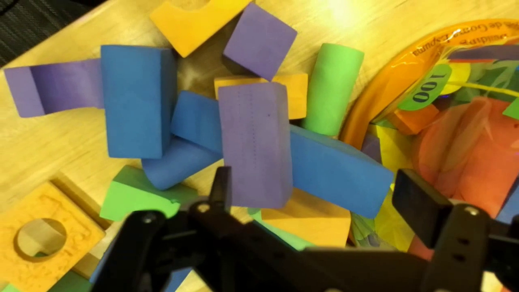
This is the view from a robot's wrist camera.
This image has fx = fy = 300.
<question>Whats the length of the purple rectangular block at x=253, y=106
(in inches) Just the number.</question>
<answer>3.0</answer>
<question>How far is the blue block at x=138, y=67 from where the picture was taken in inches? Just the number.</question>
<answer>7.7</answer>
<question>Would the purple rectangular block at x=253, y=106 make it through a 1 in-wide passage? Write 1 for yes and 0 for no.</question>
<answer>0</answer>
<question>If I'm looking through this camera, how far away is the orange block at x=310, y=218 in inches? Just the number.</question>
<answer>9.7</answer>
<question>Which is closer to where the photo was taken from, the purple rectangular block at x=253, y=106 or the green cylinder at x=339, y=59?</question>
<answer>purple rectangular block</answer>
